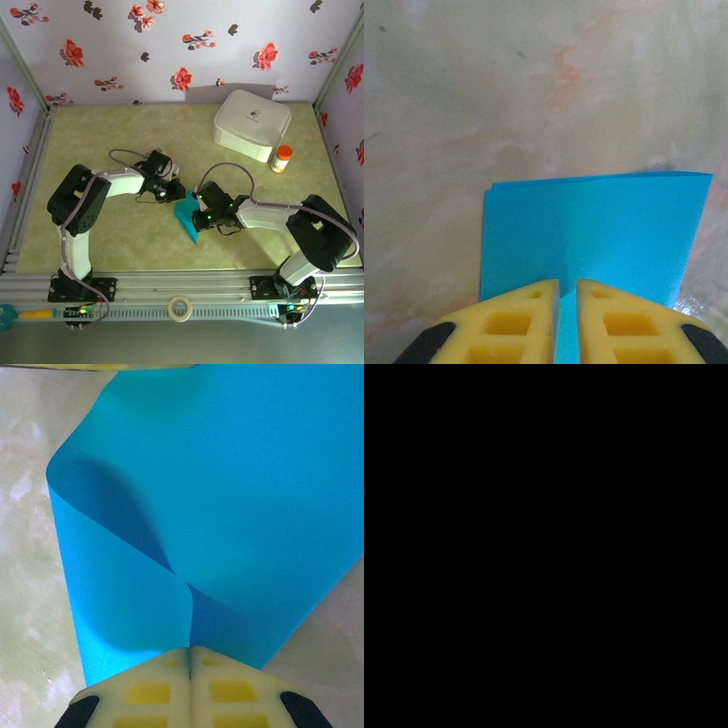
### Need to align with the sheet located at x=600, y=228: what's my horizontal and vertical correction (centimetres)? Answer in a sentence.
Move 1.1 cm right and 1.3 cm up.

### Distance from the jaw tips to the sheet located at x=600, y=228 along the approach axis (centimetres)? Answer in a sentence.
I'd say 0.8 cm.

